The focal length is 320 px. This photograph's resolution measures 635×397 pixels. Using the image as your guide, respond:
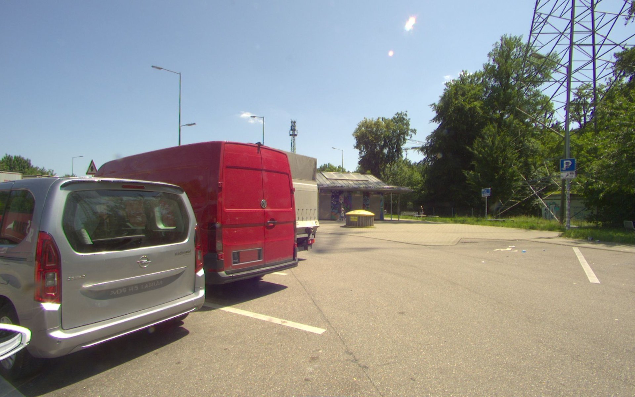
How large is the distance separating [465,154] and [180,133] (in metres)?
40.0

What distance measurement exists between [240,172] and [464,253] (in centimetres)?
845

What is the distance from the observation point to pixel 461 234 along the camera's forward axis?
17.6m

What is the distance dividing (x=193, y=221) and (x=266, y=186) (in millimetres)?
1796

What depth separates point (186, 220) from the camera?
12.8ft

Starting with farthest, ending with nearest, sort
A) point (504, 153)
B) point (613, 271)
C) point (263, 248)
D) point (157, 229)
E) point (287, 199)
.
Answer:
1. point (504, 153)
2. point (613, 271)
3. point (287, 199)
4. point (263, 248)
5. point (157, 229)

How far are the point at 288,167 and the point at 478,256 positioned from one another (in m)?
6.91

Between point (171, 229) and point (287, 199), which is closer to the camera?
point (171, 229)

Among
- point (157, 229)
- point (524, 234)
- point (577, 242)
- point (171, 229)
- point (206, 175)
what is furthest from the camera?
point (524, 234)

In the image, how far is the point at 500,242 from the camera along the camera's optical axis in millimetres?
14197

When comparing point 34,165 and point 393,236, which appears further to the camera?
point 34,165

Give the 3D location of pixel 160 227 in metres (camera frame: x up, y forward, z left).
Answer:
(-0.30, 4.38, 2.13)

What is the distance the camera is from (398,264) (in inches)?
339

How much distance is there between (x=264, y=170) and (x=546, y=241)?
46.3ft

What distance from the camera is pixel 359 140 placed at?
63891 millimetres

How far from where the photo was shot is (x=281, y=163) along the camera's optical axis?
19.7 feet

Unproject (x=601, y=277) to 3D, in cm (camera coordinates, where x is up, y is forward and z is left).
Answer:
(-149, 694, -606)

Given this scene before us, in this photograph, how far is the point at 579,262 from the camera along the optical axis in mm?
8792

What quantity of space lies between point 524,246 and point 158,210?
1338cm

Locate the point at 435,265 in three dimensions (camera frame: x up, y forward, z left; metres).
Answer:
(-1.53, 8.42, -3.05)

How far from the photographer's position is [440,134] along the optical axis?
5062 cm

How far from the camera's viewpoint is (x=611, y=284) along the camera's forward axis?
20.8 feet
